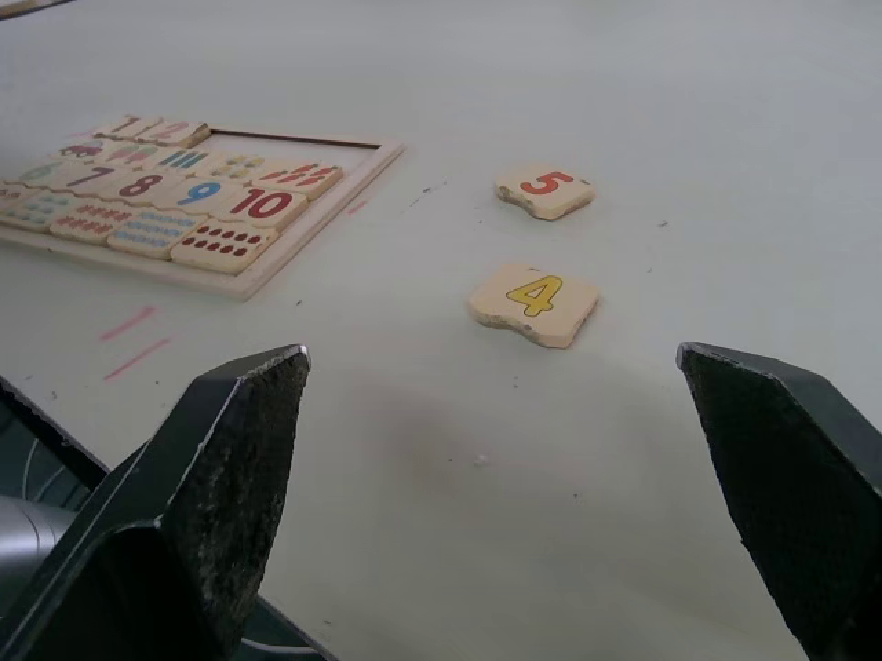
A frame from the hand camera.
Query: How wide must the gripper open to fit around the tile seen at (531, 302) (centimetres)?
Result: Maybe 3.6 cm.
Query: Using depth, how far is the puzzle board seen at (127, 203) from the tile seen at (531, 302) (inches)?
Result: Estimated: 7.8 in.
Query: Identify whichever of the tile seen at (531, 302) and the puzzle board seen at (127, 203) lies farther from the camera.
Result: The puzzle board, I'd say.
